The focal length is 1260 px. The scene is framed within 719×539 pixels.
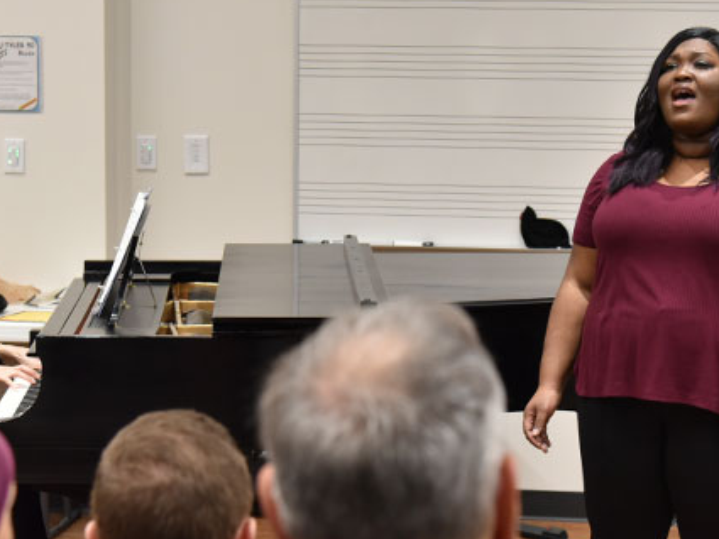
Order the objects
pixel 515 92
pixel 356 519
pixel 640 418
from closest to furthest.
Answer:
pixel 356 519 < pixel 640 418 < pixel 515 92

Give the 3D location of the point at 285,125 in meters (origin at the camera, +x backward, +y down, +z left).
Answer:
(-4.58, -0.52, 0.27)

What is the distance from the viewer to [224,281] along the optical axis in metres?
3.11

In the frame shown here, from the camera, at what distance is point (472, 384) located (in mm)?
789

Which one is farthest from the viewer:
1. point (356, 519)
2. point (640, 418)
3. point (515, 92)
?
point (515, 92)

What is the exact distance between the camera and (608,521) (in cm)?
246

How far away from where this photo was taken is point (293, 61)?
455 centimetres

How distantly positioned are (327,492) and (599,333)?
5.70ft

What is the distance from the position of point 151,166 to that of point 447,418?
156 inches

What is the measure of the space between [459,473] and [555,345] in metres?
1.87

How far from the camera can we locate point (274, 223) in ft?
15.1

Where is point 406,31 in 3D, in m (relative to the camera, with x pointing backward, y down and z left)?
(-4.46, -0.85, -0.17)

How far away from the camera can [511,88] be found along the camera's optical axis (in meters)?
4.45

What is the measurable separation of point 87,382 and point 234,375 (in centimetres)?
30

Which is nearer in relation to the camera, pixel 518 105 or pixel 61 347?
pixel 61 347

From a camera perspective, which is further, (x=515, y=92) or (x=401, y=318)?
(x=515, y=92)

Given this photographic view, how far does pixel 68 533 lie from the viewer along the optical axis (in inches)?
168

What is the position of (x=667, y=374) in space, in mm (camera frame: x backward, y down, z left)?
(-2336, 196, -576)

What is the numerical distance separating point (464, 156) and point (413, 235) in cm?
34

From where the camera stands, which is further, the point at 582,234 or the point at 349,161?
the point at 349,161

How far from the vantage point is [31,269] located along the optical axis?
4.49 metres

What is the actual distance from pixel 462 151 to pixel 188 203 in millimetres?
1023

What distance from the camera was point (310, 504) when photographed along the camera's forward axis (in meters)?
0.78
